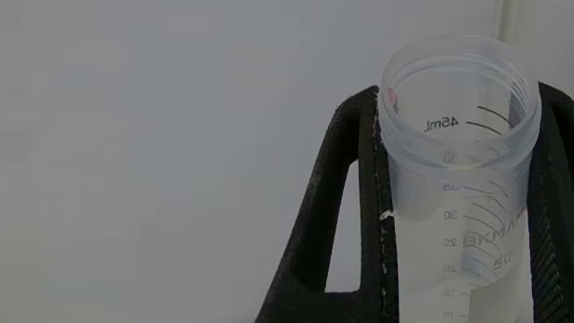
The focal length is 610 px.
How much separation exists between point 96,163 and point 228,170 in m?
0.062

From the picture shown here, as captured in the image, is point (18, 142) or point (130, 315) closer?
point (18, 142)

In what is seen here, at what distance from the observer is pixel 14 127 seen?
0.288 meters

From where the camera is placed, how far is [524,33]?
0.925ft

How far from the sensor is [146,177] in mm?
321

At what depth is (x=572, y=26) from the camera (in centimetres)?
23.9

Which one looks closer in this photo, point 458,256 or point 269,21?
point 458,256

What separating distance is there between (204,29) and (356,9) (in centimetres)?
6.8

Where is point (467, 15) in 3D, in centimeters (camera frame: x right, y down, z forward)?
(8.9, -7.2, 28.7)

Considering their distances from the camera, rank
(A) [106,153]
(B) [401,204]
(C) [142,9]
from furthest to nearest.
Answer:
(A) [106,153] > (C) [142,9] > (B) [401,204]

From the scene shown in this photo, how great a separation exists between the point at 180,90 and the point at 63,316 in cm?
17.0

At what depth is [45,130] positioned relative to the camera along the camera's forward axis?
0.958 ft

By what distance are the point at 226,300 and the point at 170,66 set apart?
180 millimetres

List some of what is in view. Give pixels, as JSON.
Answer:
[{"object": "empty clear test tube", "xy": [457, 199]}]

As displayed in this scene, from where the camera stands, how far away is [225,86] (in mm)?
292

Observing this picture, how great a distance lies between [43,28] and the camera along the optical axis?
0.258 meters

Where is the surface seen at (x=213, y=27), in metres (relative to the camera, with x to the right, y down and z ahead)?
(-0.030, -0.058, 0.270)

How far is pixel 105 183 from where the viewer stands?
0.319m
